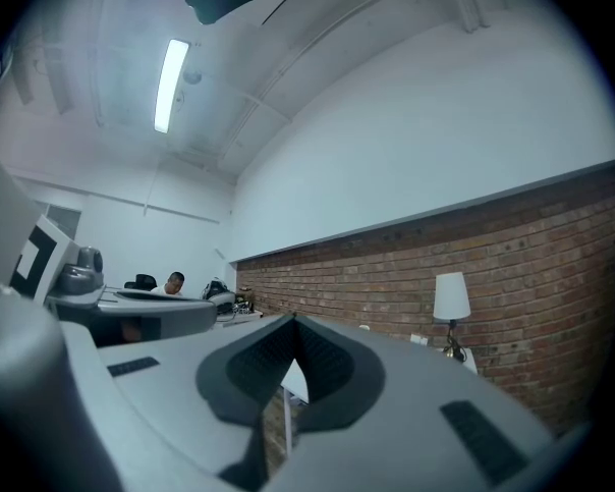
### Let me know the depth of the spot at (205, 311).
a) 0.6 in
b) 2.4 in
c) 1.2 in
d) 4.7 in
d)

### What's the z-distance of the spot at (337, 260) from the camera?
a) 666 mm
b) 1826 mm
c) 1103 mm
c)

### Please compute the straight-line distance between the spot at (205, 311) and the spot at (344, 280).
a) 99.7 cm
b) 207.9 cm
a)

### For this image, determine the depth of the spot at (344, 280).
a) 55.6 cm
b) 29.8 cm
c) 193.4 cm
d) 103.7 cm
d)

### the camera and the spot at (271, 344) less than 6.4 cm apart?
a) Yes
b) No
b)

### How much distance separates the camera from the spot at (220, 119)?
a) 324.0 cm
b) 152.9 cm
b)

